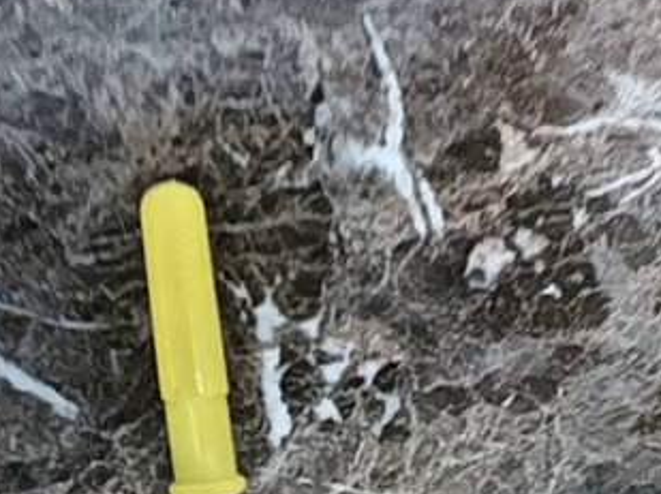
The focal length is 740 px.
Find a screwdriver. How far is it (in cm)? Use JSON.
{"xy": [187, 332], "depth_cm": 17.8}
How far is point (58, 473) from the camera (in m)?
0.180
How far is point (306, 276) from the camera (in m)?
0.200
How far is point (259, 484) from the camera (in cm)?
18.4
